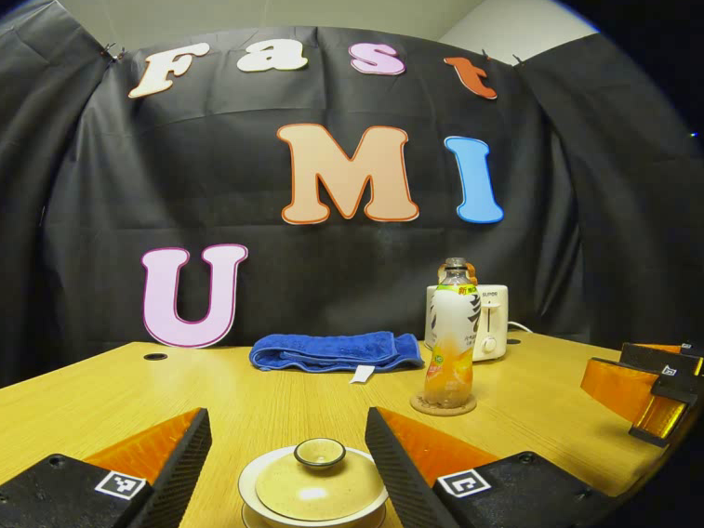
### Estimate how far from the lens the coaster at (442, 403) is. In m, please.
0.316 m.

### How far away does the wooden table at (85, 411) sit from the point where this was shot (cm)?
19.8 cm.

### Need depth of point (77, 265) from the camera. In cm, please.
53.3 cm.

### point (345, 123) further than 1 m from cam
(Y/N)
N.

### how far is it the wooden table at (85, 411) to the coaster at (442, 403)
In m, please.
0.436 m.

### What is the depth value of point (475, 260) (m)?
0.772 m.

